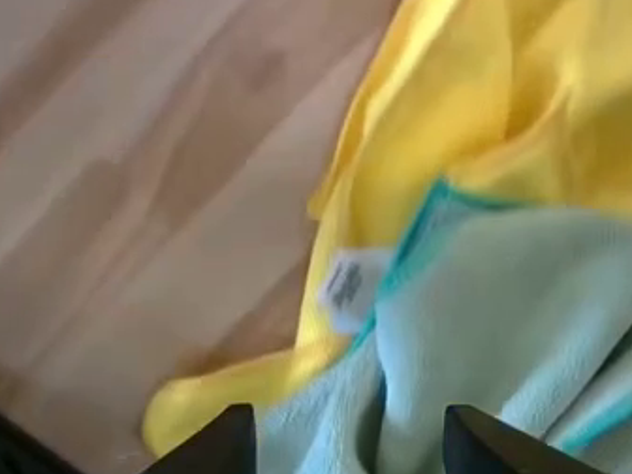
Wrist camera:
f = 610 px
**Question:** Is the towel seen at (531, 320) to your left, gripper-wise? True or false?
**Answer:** false

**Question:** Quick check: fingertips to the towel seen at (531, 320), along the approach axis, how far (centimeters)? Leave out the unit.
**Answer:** 11.8

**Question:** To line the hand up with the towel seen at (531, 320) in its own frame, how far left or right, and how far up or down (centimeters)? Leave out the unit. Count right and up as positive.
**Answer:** 7.7, -2.1

